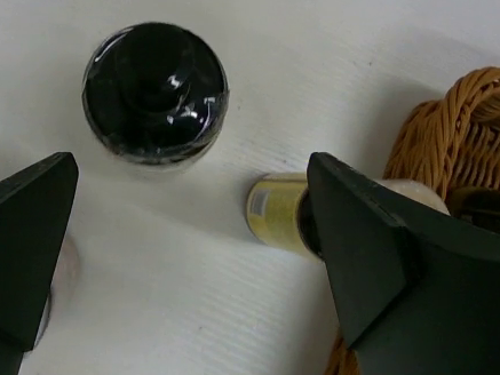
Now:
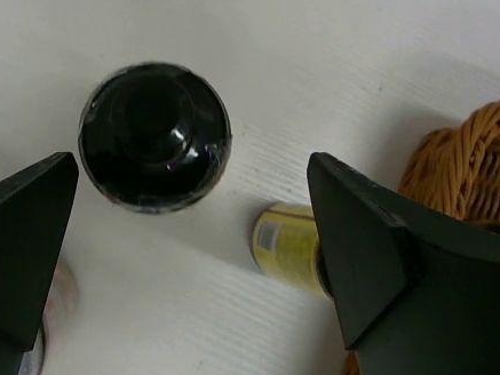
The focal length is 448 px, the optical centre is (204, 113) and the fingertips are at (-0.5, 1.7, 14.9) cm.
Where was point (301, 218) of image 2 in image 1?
[289, 182]
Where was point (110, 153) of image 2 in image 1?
[114, 106]
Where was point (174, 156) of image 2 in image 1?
[175, 105]
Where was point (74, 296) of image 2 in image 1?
[76, 263]
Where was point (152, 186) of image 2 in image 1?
[155, 135]
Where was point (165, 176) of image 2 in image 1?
[166, 128]
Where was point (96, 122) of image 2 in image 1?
[100, 76]
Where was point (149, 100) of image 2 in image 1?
[153, 47]
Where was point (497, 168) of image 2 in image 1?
[482, 138]
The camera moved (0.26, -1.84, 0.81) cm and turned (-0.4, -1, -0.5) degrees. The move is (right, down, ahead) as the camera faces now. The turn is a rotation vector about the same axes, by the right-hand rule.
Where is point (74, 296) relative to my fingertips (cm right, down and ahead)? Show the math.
In image 1: (76, 263)
Lens distortion: small
With the camera's turn undone = (76, 263) rotated by (0.4, 1, 0.5) degrees = (83, 258)
Disparity in y = 258 − 296 = -38 px
Pixels from centre = 258 − 113 = 145 px
Depth = (focal length × move down − pixels from centre × move ahead) ÷ disparity = (448 × (-1.84) − 145 × 0.81) ÷ (-38) = (-824.32 − 117.45) ÷ (-38) = -941.77 ÷ (-38) = 24.8 cm
Right of the camera = (x − centre x) × depth ÷ focal length = (74 − 204) × 24.8 ÷ 448 = -7.2 cm
Down from the camera = (y − centre y) × depth ÷ focal length = (296 − 113) × 24.8 ÷ 448 = 10.1 cm
Offset = (right, down, depth) − fingertips = (-7.2, 10.1, 24.8) − (-0.5, 1.7, 14.9) = (-6.7, 8.4, 9.9) cm
Between the fingers? no
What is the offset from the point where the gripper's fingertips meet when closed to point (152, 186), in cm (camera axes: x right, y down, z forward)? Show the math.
In image 1: (155, 135)
Lens distortion: small
With the camera's turn undone = (155, 135) rotated by (0.4, 1, 0.5) degrees = (163, 131)
Disparity in y = 131 − 186 = -55 px
Pixels from centre = 131 − 113 = 18 px
Depth = (focal length × move down − pixels from centre × move ahead) ÷ disparity = (448 × (-1.84) − 18 × 0.81) ÷ (-55) = (-824.32 − 14.58) ÷ (-55) = -838.9 ÷ (-55) = 15.3 cm
Right of the camera = (x − centre x) × depth ÷ focal length = (152 − 204) × 15.3 ÷ 448 = -1.8 cm
Down from the camera = (y − centre y) × depth ÷ focal length = (186 − 113) × 15.3 ÷ 448 = 2.5 cm
Offset = (right, down, depth) − fingertips = (-1.8, 2.5, 15.3) − (-0.5, 1.7, 14.9) = (-1.3, 0.8, 0.4) cm
Between the fingers? yes
